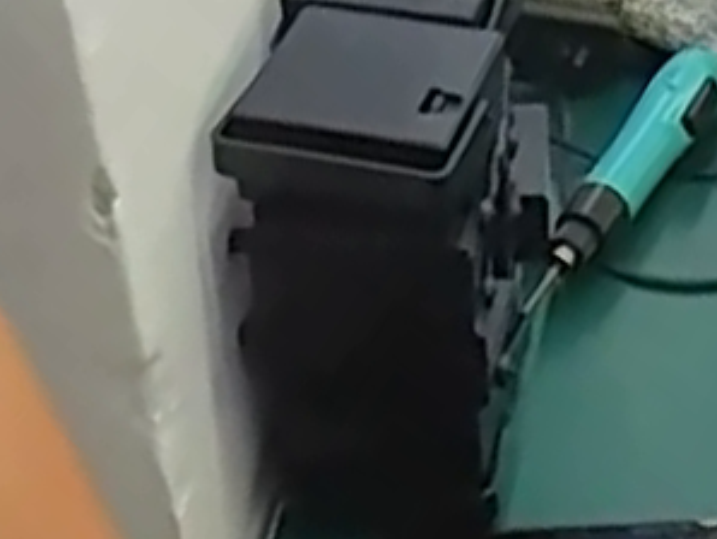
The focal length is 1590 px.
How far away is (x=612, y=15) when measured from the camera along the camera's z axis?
3.101 ft

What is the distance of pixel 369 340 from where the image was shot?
26.83 inches

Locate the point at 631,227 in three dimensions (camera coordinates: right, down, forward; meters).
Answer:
(0.140, -0.021, 0.811)

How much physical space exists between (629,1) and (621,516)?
37.6 cm

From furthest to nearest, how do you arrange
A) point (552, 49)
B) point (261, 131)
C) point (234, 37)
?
point (552, 49) > point (234, 37) > point (261, 131)

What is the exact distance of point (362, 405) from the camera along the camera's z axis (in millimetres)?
688

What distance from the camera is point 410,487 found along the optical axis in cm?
68.3

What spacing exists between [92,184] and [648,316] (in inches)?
14.59

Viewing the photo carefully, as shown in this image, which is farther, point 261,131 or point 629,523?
point 629,523

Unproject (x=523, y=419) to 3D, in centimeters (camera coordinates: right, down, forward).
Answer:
(7.8, 7.1, 75.2)

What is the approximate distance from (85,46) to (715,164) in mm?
502

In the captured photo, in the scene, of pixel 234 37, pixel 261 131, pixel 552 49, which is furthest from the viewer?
pixel 552 49

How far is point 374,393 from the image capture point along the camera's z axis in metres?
0.69

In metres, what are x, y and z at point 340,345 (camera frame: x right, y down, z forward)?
(-0.007, 0.032, 0.686)

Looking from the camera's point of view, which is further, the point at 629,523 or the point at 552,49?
the point at 552,49

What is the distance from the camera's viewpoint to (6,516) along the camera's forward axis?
32.0cm

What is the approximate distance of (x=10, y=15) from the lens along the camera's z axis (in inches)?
18.73

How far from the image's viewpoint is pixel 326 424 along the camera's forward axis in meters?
0.69

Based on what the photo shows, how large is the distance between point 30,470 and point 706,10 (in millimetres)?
699

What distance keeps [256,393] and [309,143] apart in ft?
0.52

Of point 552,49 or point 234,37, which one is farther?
point 552,49

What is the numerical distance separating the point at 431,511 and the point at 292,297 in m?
0.11

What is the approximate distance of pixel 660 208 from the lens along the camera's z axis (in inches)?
33.30
